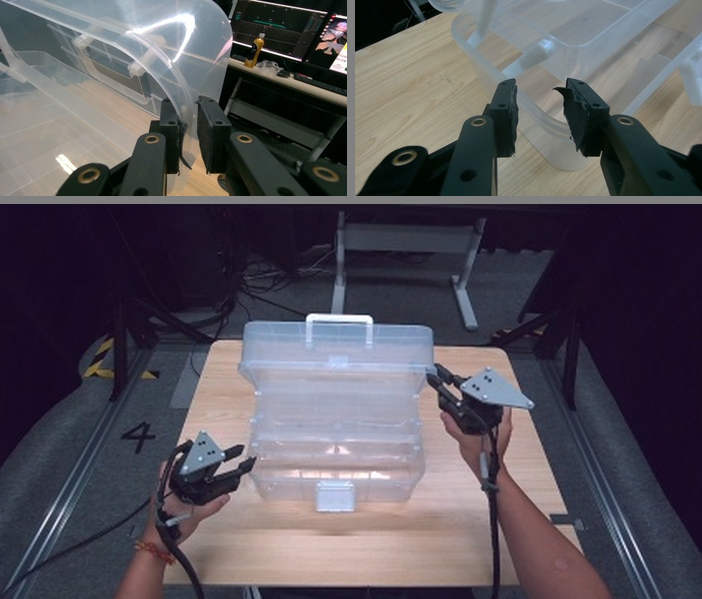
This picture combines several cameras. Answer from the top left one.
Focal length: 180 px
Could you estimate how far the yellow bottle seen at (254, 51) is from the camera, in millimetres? 1116 millimetres.
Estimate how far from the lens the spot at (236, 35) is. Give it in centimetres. 139.6 centimetres.
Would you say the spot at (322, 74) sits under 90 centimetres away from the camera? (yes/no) No.
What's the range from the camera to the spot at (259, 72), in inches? 41.4 inches.
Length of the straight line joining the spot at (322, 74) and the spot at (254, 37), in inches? 20.5 inches.
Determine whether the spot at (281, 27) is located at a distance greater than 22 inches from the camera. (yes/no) Yes.
